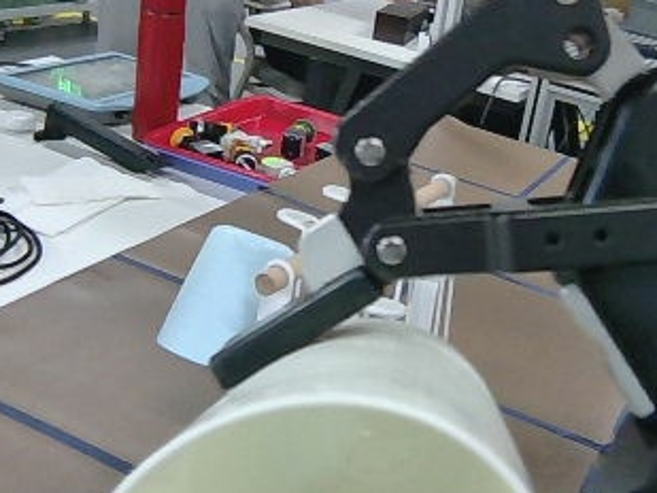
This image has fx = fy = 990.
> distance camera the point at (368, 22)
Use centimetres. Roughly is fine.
243cm
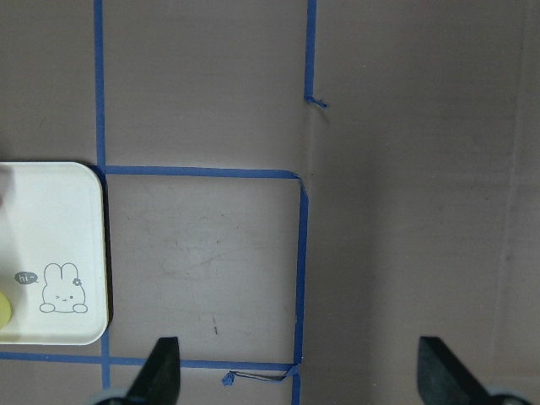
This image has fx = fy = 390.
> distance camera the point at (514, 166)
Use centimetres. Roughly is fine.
45cm
